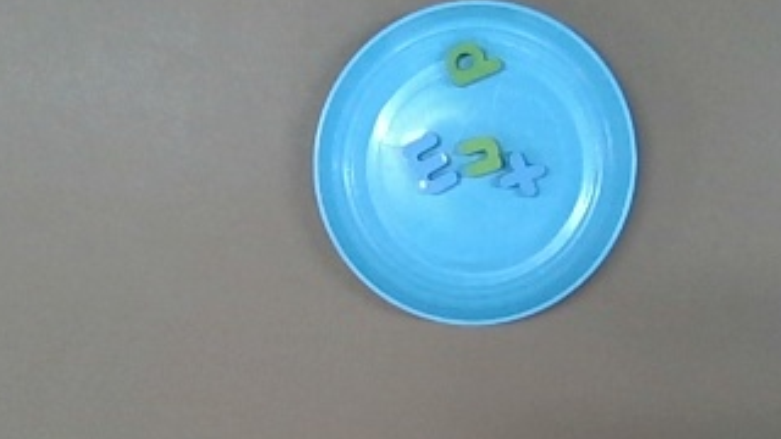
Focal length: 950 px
The breadth of the blue plate at pixel (472, 147) is about 19.9 centimetres.
From the viewpoint of this photo, the blue plate at pixel (472, 147) is 59.9 centimetres away.
